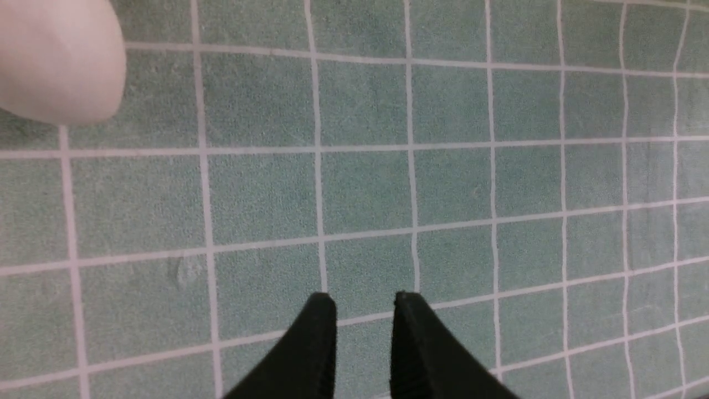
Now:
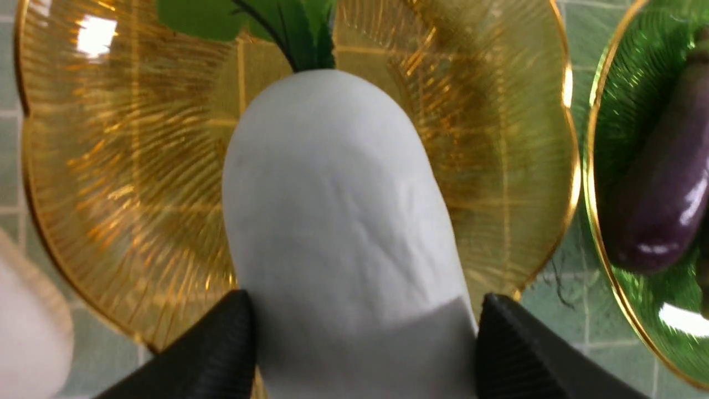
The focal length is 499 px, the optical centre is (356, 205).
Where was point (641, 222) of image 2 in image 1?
out of view
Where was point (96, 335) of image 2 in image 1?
out of view
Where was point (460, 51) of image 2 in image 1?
out of view
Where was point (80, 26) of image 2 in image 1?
out of view
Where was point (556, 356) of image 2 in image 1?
on the gripper
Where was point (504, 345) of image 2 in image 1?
on the gripper
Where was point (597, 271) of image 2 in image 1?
out of view
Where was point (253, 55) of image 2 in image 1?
out of view
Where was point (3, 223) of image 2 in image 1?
out of view
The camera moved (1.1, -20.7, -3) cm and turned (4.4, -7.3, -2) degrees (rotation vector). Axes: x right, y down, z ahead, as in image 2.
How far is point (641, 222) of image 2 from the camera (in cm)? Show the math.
In image 1: out of view, so can't triangulate
Depth ≈ 26.8 cm
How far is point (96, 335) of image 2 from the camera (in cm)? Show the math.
In image 1: out of view, so can't triangulate
Depth ≈ 21.6 cm
